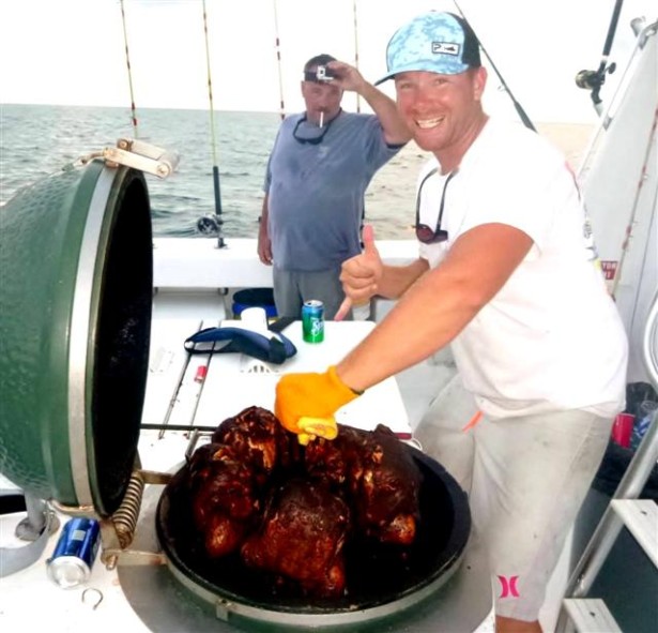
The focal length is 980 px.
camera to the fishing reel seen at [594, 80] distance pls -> Approximately 3.22 m.
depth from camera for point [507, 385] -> Approximately 2.04 m.
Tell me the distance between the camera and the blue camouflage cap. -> Approximately 1.98 m.
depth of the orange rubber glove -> Approximately 1.72 m.
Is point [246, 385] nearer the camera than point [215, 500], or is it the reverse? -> Point [215, 500].
